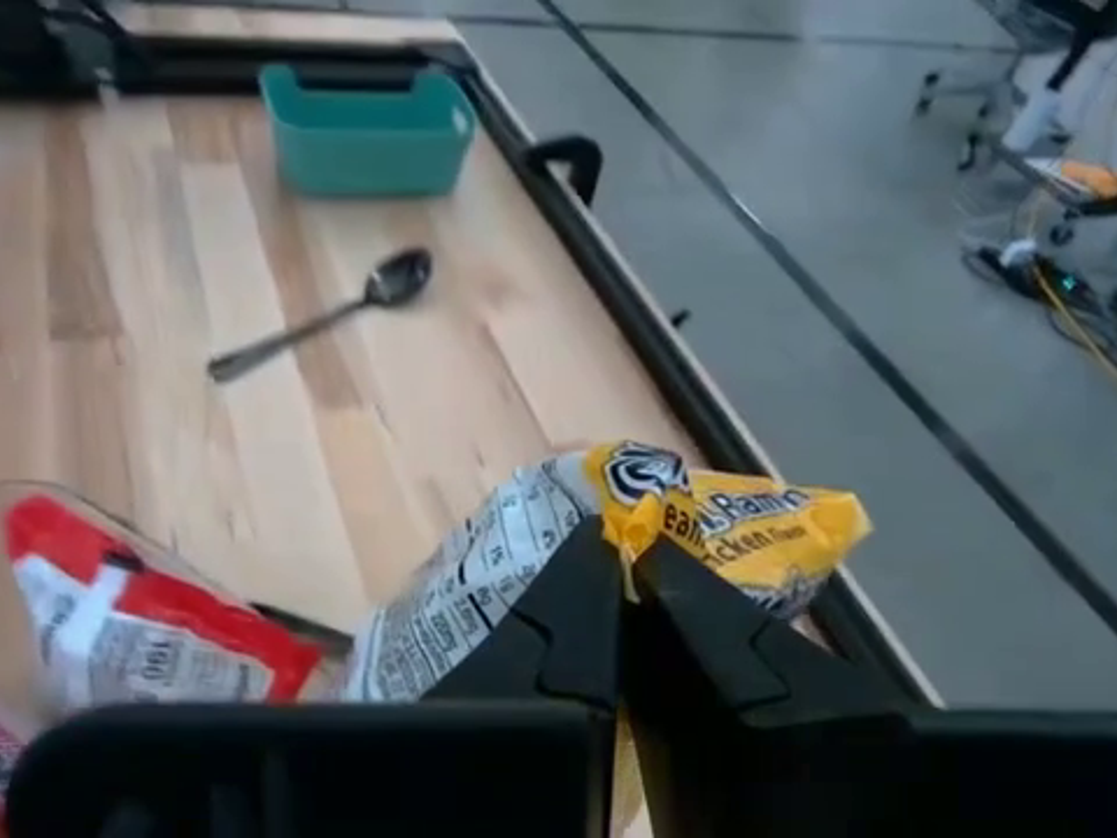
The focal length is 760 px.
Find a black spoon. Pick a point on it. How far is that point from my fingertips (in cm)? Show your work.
Where the fingertips would meet: pixel (622, 550), depth ≈ 10.9 cm
Black spoon: pixel (401, 275), depth ≈ 51.5 cm
Forward = object depth - fingertip depth = 51.5 - 10.9 = 40.6 cm
Right of the fingertips ≈ -11.1 cm
Down from the fingertips ≈ -11.8 cm
Total distance = √(forward² + right² + down²) = √(40.6² + (-11.1)² + (-11.8)²) = 43.7 cm
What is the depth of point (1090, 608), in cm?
165.3
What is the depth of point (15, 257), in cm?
47.3
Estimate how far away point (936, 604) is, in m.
1.565
